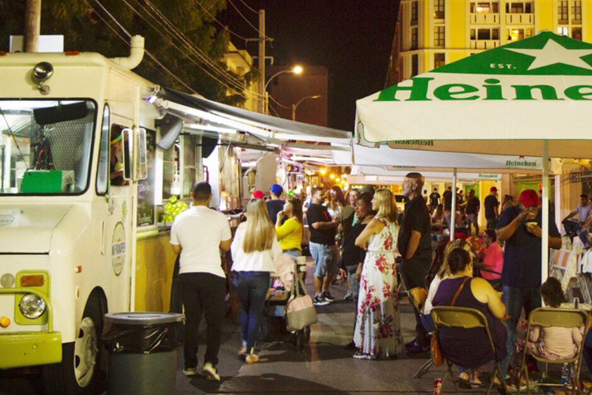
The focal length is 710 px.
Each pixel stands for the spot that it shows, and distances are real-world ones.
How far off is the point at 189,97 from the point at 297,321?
298cm

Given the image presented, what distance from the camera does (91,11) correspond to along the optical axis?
67.8 feet

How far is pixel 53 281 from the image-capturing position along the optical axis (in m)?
5.57

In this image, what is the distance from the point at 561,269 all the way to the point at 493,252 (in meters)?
0.98

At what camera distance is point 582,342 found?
19.8ft

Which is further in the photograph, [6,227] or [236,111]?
[236,111]

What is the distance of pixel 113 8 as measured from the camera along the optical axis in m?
21.0

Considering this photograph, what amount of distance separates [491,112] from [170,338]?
3097mm

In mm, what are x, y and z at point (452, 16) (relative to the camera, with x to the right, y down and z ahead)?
(17110, -19838, 76862)

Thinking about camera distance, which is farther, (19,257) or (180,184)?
(180,184)

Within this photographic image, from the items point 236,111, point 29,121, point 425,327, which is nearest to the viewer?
point 29,121

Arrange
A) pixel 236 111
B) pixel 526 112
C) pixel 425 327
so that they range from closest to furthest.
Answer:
1. pixel 526 112
2. pixel 425 327
3. pixel 236 111

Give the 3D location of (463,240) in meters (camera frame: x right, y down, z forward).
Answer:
(2.46, 0.64, 10.39)

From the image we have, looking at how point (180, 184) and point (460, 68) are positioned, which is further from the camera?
point (180, 184)

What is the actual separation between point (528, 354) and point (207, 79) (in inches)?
748

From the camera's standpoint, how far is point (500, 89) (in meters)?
5.39

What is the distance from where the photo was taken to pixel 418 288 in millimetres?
7669

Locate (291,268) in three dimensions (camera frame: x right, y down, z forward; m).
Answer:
(-0.05, 0.85, 8.56)

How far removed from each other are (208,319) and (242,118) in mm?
3358

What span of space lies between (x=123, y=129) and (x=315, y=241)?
18.7 feet

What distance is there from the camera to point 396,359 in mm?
7946

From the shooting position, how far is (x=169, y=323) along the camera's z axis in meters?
5.81

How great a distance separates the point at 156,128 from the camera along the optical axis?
29.0ft
